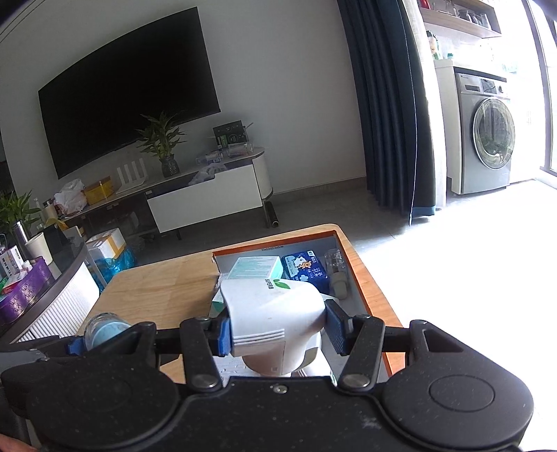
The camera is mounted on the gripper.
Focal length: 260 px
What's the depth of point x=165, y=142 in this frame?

about 129.7 centimetres

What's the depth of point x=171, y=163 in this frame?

about 136.4 centimetres

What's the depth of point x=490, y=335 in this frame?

about 57.4 centimetres

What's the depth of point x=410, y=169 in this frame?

about 107.6 centimetres

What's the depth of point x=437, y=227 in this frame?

about 113.4 centimetres

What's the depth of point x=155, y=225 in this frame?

about 152.6 centimetres

